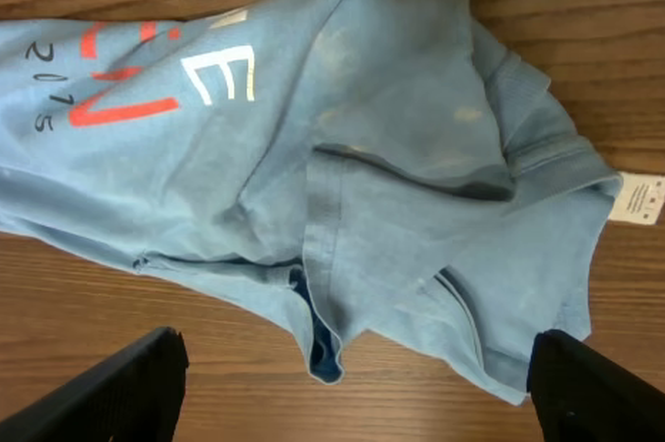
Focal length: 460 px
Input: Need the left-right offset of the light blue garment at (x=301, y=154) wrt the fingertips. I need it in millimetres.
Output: 27 mm left
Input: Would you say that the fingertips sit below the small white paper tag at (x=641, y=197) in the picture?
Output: yes
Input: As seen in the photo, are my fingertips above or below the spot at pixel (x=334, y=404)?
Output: above
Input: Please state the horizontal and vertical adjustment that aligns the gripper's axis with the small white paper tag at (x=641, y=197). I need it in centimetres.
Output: 13.4 cm right, 2.6 cm down
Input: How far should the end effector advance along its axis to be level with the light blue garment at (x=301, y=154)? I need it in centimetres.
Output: 13.2 cm
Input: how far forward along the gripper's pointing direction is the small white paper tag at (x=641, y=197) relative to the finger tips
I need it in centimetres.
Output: 12.5 cm
